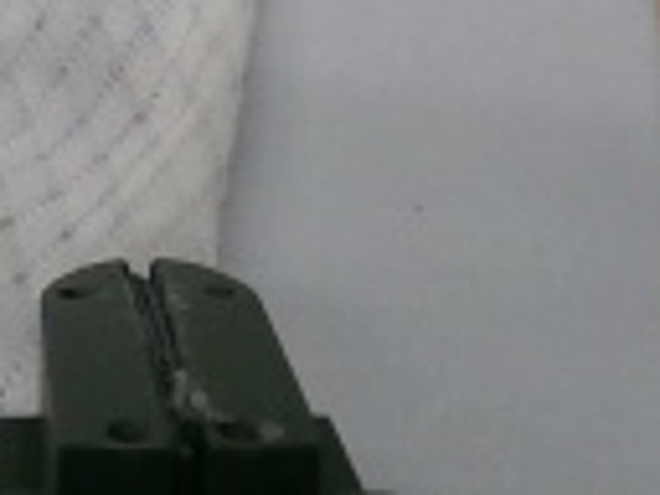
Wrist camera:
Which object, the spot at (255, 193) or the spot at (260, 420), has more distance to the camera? spot at (255, 193)
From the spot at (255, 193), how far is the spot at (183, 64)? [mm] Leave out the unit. 21
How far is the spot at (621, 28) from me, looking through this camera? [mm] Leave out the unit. 154
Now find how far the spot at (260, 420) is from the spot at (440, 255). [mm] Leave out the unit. 59
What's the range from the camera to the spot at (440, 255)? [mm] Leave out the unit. 135
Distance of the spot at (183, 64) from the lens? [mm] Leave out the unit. 146
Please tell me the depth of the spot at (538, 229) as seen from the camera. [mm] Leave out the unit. 137
